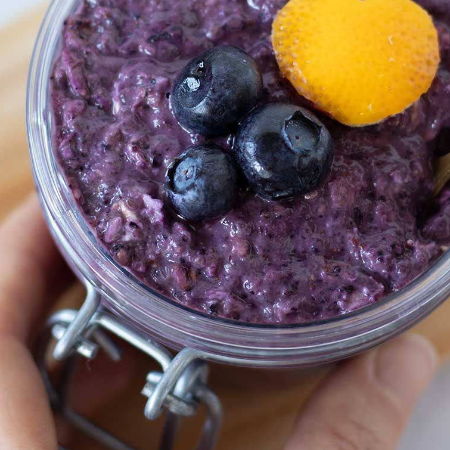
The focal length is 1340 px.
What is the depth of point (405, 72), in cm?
24.2
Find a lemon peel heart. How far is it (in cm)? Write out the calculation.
Pixel: (356, 52)
Endpoints: (273, 31), (435, 71)
Size in the image = √((435 − 273)² + (71 − 31)²) = 167 px
Actual size ≈ 3.0 cm
Distance from the camera = focal length × actual size / size in the image = 1340 × 3.0 / 167 = 24.1 cm
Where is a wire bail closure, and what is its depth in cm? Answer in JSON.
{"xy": [157, 390], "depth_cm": 25.0}
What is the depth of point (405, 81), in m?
0.242
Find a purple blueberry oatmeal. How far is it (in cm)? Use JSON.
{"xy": [237, 10], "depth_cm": 25.8}
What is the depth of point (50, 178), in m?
0.254
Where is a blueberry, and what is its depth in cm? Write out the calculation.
Pixel: (283, 150)
Endpoints: (238, 129), (327, 171)
Size in the image = √((327 − 238)² + (171 − 129)²) = 98 px
Actual size ≈ 1.7 cm
Distance from the camera = focal length × actual size / size in the image = 1340 × 1.7 / 98 = 23.2 cm
